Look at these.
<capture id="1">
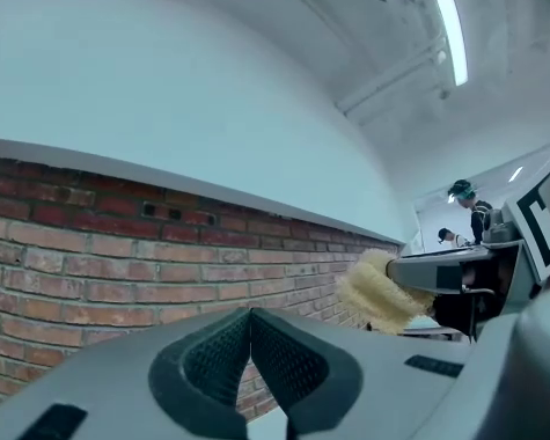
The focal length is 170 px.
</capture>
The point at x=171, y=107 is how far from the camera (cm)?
38.8

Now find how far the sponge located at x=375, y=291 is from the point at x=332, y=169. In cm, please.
94.1

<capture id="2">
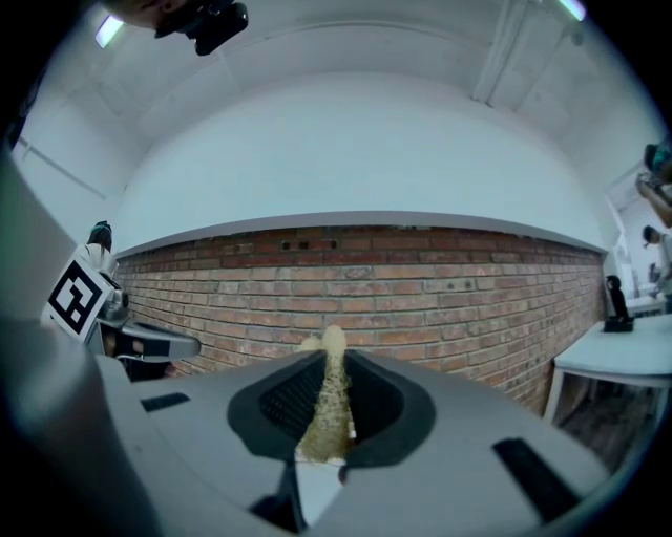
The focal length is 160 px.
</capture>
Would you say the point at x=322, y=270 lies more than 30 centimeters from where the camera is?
Yes

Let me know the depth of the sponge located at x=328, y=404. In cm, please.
8.9

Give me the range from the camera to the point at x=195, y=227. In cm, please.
52.8

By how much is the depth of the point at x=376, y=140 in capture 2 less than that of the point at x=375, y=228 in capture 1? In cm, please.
75.7

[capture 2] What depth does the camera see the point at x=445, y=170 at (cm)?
49.6

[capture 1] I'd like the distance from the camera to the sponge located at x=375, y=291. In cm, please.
16.8

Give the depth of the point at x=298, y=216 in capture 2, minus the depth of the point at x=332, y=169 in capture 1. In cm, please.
-49.5

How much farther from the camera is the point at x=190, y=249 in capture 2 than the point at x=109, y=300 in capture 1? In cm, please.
38.8

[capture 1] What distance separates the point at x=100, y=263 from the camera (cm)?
29.0

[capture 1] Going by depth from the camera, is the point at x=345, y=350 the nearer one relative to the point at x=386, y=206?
Yes

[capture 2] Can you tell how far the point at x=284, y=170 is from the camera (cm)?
54.5

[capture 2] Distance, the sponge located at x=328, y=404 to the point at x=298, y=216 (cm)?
51.4

